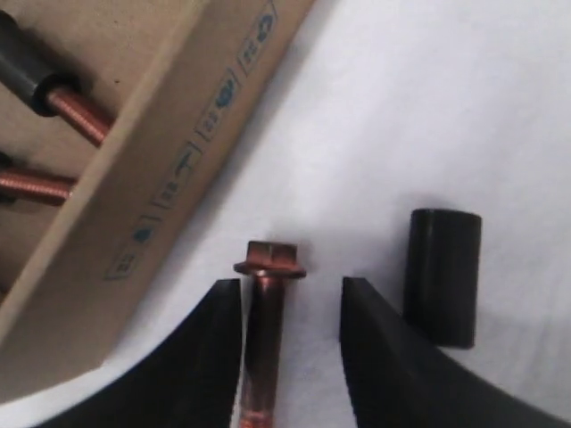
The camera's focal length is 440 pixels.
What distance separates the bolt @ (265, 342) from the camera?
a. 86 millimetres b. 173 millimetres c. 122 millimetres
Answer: c. 122 millimetres
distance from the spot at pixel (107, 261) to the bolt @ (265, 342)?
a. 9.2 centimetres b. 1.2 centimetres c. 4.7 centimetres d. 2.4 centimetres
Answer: c. 4.7 centimetres
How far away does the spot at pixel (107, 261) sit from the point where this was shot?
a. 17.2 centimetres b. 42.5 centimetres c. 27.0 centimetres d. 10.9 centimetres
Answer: d. 10.9 centimetres
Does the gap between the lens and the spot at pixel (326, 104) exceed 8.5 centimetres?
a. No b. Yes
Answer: b. Yes
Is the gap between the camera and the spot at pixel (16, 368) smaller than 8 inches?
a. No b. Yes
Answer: b. Yes
